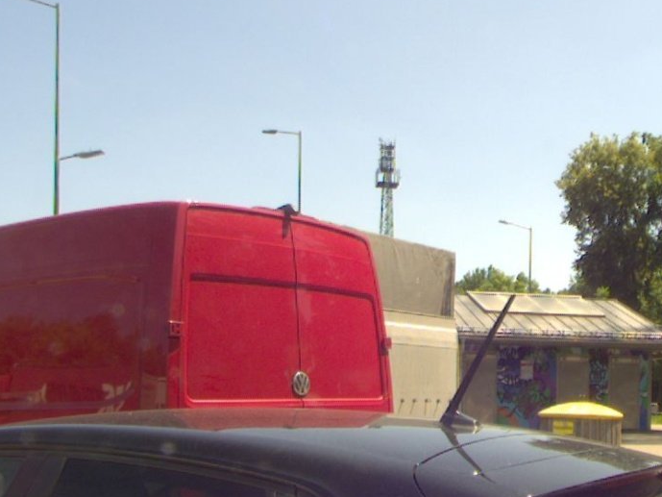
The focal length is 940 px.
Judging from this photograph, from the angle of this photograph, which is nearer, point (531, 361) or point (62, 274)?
point (62, 274)

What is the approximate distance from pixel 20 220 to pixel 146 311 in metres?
1.42

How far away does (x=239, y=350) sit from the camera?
5.30 m

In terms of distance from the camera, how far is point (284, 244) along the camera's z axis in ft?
18.6

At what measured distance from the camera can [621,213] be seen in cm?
6355

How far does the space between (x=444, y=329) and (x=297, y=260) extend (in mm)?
3932

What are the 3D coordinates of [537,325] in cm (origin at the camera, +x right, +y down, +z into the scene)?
(636, 223, 2856)

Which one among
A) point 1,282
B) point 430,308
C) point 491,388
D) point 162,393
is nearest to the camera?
point 162,393

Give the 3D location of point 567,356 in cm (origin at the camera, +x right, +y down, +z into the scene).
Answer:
(746, 320, 2907)

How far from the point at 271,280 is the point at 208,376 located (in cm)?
72

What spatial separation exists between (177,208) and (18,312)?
143cm

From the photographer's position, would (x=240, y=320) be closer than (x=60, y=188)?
Yes

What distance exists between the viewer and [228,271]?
17.4 ft

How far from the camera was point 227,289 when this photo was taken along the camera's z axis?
5.34 m

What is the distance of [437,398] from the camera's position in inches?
360

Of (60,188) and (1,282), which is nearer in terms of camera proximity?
(1,282)

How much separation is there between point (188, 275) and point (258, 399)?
0.76 meters

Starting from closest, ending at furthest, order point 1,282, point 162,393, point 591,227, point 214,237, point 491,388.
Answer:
point 162,393 < point 214,237 < point 1,282 < point 491,388 < point 591,227

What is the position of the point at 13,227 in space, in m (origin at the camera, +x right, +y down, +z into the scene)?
(-1.95, -0.10, 6.28)

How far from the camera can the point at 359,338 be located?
6.00 meters

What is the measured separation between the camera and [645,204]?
65017mm

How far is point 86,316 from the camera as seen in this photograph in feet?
18.1

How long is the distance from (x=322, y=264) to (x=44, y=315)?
1643 mm
